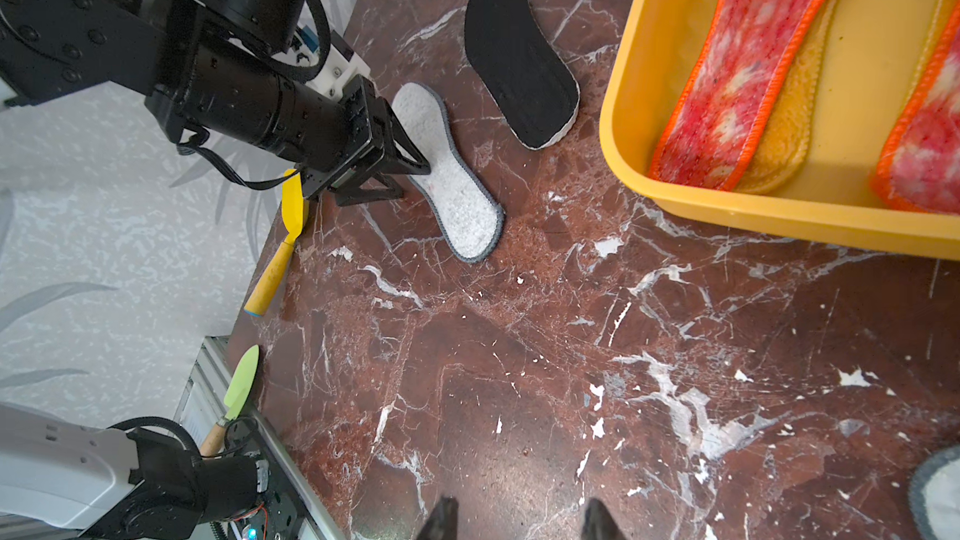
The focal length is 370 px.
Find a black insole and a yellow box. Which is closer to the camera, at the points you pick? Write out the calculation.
Black insole: at (529, 81), depth ≈ 34.1 cm
Yellow box: at (828, 208), depth ≈ 15.4 cm
Comparison: 15.4 < 34.1
Closer to the camera: yellow box
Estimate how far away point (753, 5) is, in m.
0.232
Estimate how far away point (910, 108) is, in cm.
18.3
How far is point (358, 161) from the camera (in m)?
0.318
